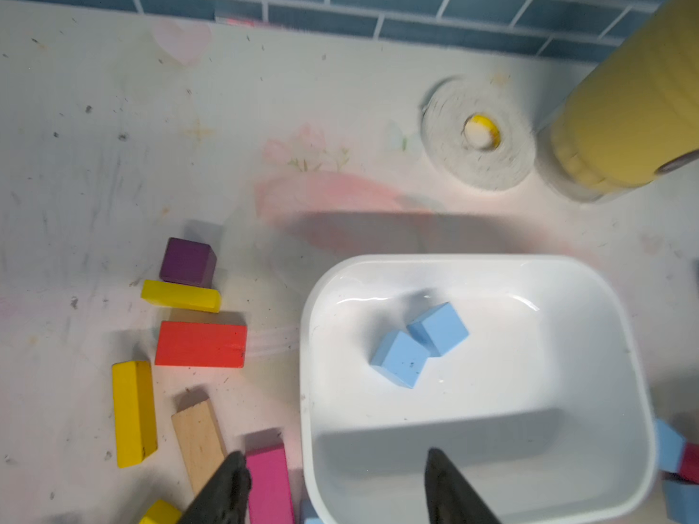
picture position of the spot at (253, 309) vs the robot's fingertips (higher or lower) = Higher.
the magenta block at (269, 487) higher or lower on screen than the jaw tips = Lower.
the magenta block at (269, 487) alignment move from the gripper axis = Left 4.6 cm and down 14.1 cm.
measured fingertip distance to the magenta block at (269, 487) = 16.7 cm.
